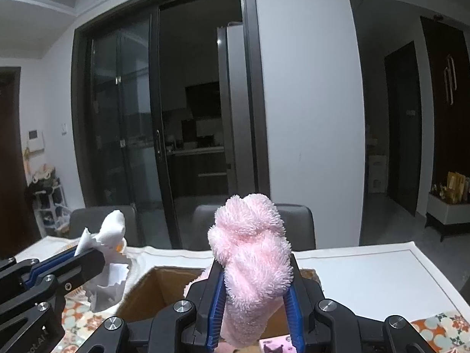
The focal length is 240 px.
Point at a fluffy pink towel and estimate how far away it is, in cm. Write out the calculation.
Location: (246, 238)
Edge pixels: (224, 273), (290, 264)
Size in pixels = √((290 − 224)² + (273 − 264)²) = 67 px
True size ≈ 2.6 cm
Depth = focal length × true size / size in pixels = 240 × 2.6 / 67 = 9.3 cm
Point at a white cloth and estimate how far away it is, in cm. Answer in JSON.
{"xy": [104, 290], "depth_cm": 13.9}
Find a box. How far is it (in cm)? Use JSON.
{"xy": [159, 288], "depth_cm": 31.5}
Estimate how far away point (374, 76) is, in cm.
278.5
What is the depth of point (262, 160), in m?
1.377
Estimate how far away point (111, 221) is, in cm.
15.1
